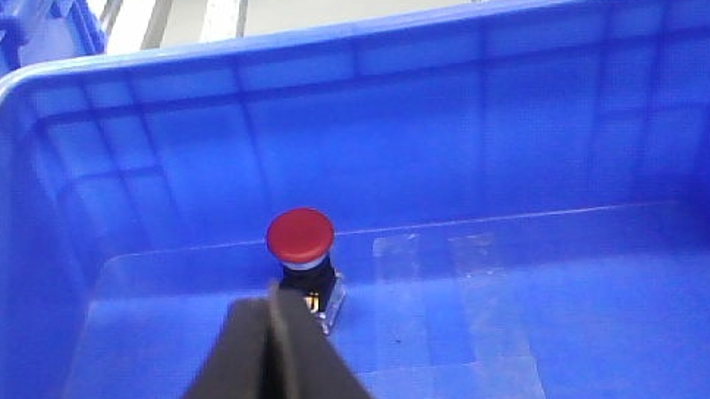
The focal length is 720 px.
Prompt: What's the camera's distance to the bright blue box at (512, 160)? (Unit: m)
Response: ~0.449m

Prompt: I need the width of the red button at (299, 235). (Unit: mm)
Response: ~37mm

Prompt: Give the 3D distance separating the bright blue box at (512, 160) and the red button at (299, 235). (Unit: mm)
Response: ~146mm

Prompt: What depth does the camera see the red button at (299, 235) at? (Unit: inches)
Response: ~16.1in

